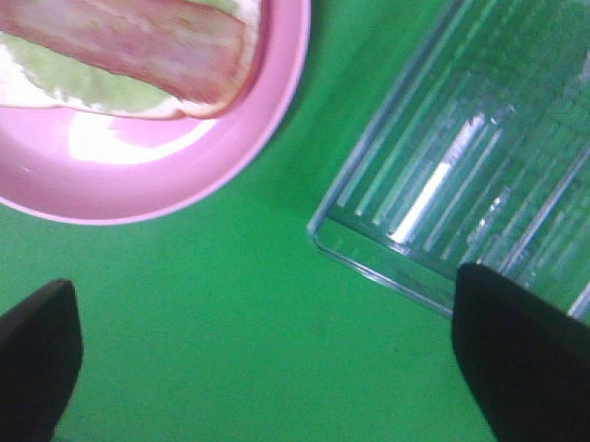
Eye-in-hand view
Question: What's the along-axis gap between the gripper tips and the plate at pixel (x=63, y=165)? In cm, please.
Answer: 17.1

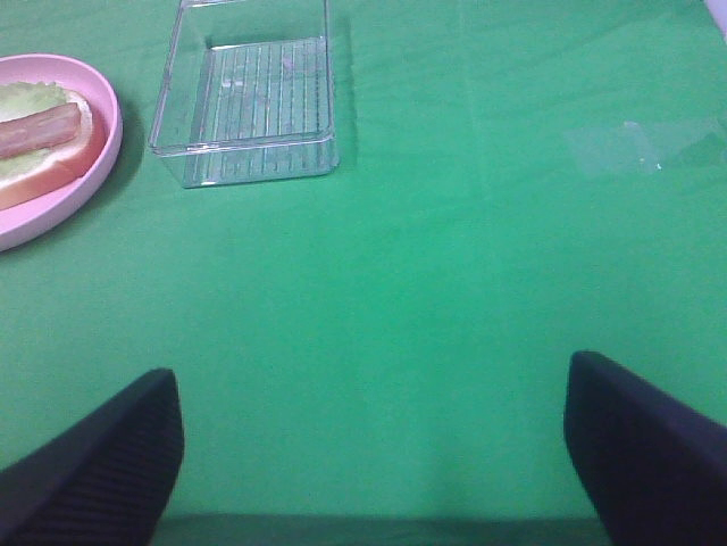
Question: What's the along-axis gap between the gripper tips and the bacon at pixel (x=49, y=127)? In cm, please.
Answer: 35.5

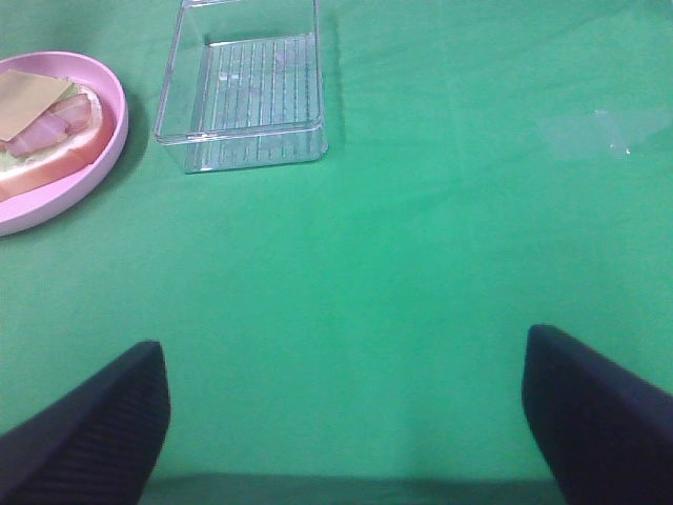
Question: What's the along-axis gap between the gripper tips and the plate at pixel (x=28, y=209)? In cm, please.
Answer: 28.3

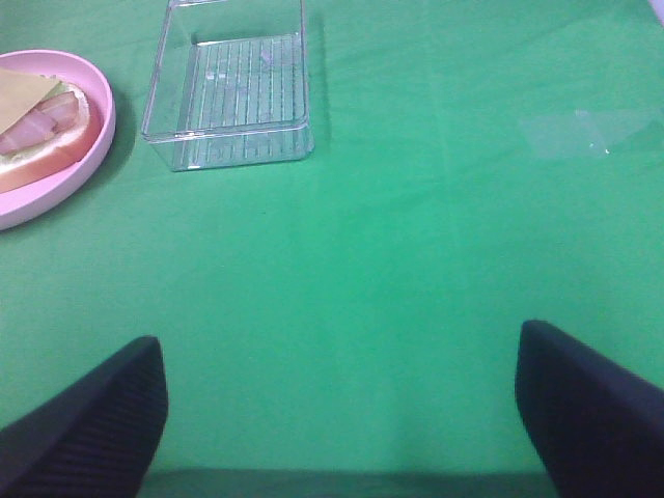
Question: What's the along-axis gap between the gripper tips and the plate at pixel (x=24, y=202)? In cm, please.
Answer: 28.1

